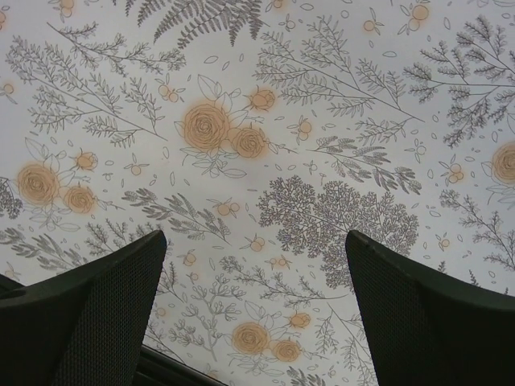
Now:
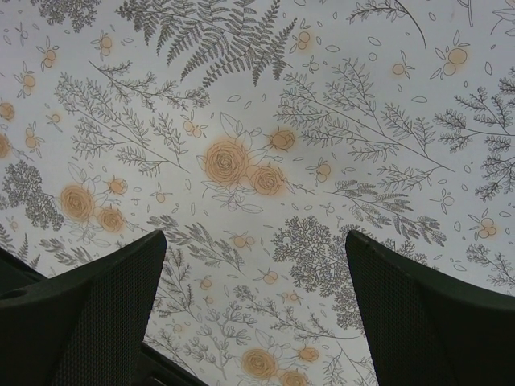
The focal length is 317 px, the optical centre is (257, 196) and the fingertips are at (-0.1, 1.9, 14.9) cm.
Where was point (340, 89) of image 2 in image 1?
[316, 46]
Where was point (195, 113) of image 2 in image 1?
[170, 77]
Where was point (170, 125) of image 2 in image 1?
[144, 90]
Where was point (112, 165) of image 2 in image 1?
[79, 138]
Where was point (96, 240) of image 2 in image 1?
[62, 225]
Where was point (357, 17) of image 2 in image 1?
out of view
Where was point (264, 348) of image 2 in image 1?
[254, 320]
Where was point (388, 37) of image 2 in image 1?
out of view
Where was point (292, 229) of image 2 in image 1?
[277, 191]
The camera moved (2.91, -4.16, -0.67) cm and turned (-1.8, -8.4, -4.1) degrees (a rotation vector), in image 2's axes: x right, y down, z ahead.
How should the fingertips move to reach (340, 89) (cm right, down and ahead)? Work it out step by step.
Same point in image 1: (316, 46)
Lens distortion: small
Without the rotation = (316, 46) rotated by (1.8, 8.4, 4.1) degrees = (379, 34)
Disparity in y = 34 - 89 = -55 px
Pixels from centre = 34 - 196 = -162 px
Depth = (focal length * move down - pixels from centre * move ahead) / disparity = (317 * (-4.16) - (-162) * (-0.67)) / (-55) = (-1318.72 - 108.54) / (-55) = -1427.26 / (-55) = 26.0 cm
Right of the camera = (x - centre x) * depth / focal length = (340 - 257) * 26.0 / 317 = 6.8 cm
Down from the camera = (y - centre y) * depth / focal length = (89 - 196) * 26.0 / 317 = -8.8 cm
From the fingertips = (right, down, depth) - fingertips = (6.8, -8.8, 26.0) - (-0.1, 1.9, 14.9) = (6.9, -10.7, 11.1) cm
If I closed now, would that point be between the fingertips? no
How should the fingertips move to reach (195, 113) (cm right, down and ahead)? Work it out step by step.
Same point in image 1: (170, 77)
Lens distortion: small
Without the rotation = (170, 77) rotated by (1.8, 8.4, 4.1) degrees = (226, 65)
Disparity in y = 65 - 113 = -48 px
Pixels from centre = 65 - 196 = -131 px
Depth = (focal length * move down - pixels from centre * move ahead) / disparity = (317 * (-4.16) - (-131) * (-0.67)) / (-48) = (-1318.72 - 87.77) / (-48) = -1406.49 / (-48) = 29.3 cm
Right of the camera = (x - centre x) * depth / focal length = (195 - 257) * 29.3 / 317 = -5.7 cm
Down from the camera = (y - centre y) * depth / focal length = (113 - 196) * 29.3 / 317 = -7.7 cm
From the fingertips = (right, down, depth) - fingertips = (-5.7, -7.7, 29.3) - (-0.1, 1.9, 14.9) = (-5.6, -9.6, 14.4) cm
If I closed now, would that point be between the fingertips? no
